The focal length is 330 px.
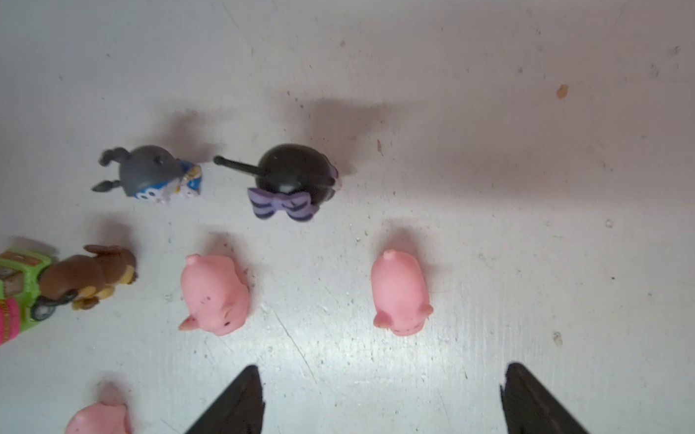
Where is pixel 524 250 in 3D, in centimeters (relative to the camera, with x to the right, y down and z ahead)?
(10.8, 1.9, 19.3)

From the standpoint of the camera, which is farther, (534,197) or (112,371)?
(112,371)

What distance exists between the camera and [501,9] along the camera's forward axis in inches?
7.11

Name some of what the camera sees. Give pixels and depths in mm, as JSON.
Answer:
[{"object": "pig", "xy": [399, 294], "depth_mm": 184}]

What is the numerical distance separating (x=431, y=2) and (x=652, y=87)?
0.137 meters

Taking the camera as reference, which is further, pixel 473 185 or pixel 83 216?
pixel 83 216

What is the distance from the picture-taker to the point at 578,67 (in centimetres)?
17.6

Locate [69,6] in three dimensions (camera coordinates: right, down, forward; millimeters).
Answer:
(-179, -129, 227)

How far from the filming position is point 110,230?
240 millimetres

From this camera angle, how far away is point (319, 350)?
223 mm

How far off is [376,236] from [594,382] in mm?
157

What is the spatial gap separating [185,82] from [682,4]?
0.300 m

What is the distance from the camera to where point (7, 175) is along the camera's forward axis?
24.9 cm

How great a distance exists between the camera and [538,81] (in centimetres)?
18.1

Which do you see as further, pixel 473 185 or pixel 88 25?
pixel 88 25

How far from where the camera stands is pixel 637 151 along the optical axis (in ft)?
0.576

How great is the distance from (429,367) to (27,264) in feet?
0.864

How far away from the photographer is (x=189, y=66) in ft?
0.712
